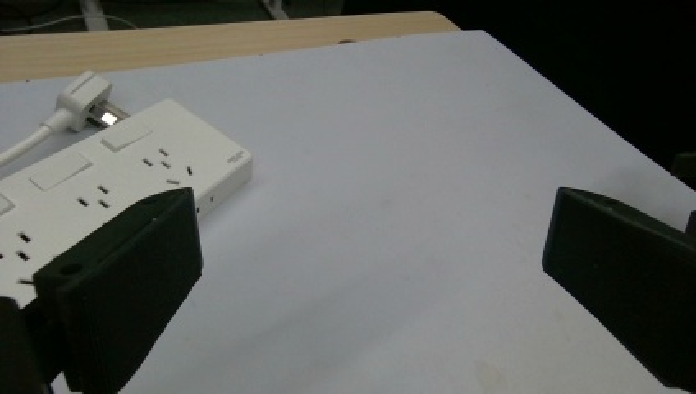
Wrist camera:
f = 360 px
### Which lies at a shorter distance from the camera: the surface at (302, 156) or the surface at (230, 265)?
surface at (230, 265)

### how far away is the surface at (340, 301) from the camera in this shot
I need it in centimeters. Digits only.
23.3

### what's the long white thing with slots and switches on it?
a power strip

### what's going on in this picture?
a gripper with two dark fingers is open over a pale tabletop, with a white power strip and its plug on the left.

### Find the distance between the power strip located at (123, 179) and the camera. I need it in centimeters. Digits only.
22.1

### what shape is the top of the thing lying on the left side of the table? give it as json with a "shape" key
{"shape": "rectangle"}

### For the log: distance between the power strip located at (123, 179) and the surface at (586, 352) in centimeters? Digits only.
34.0

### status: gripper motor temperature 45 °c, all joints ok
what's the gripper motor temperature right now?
the gripper motor is at 45 °c.

